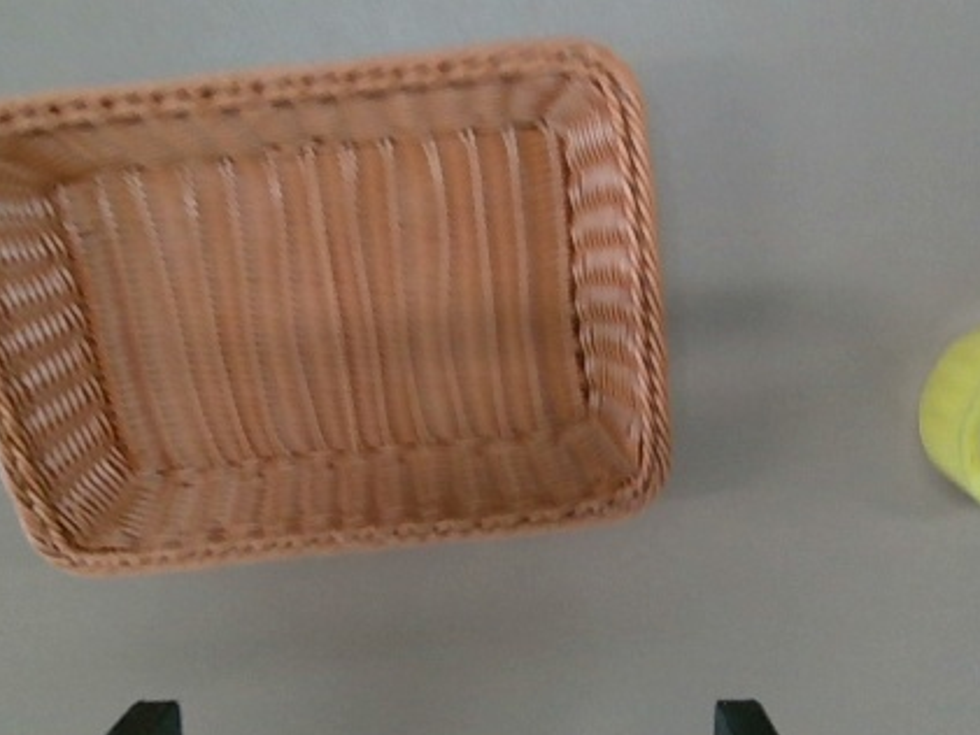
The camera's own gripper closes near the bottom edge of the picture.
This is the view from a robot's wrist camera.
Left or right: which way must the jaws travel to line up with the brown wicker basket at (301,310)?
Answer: Left, no doubt.
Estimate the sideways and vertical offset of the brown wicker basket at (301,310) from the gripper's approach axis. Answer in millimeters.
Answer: Move 104 mm to the left and 71 mm up.
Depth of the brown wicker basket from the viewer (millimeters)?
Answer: Close to 497 mm.
